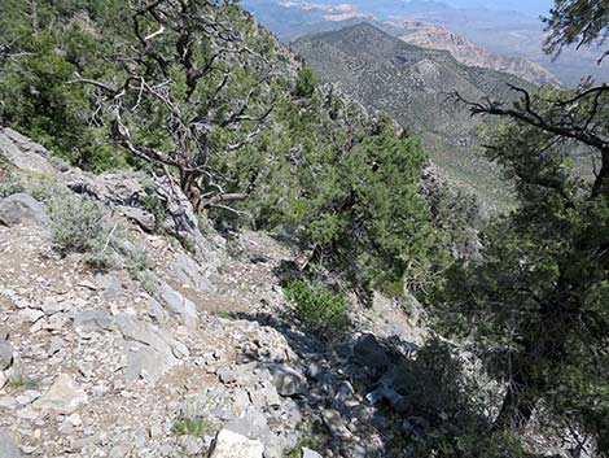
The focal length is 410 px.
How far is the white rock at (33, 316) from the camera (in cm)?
489.1
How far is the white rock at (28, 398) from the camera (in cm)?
400.0
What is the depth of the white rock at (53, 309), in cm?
503.1
